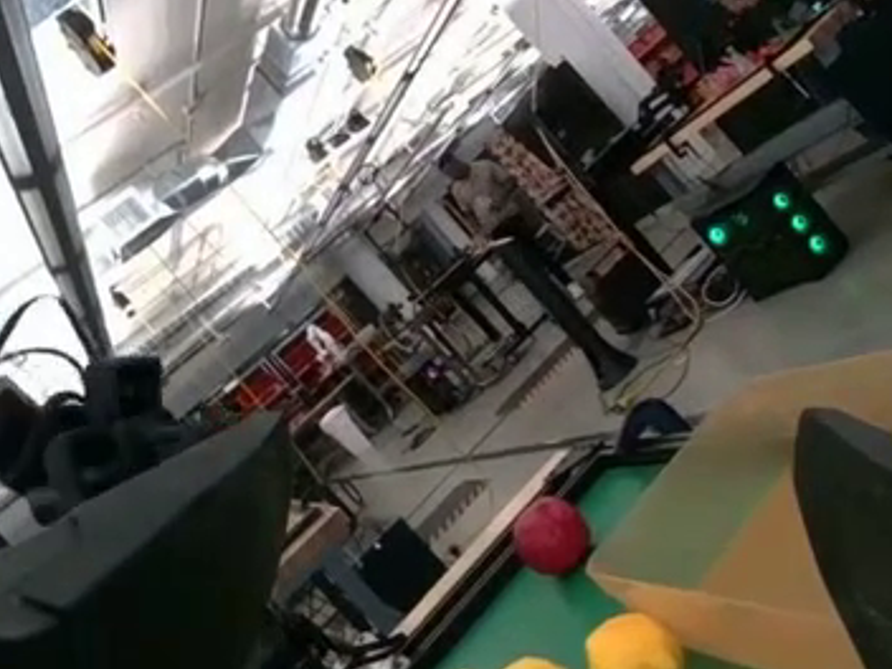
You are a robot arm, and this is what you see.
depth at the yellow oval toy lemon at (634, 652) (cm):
47.5
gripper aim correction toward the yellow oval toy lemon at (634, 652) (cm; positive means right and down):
8.7, 29.5
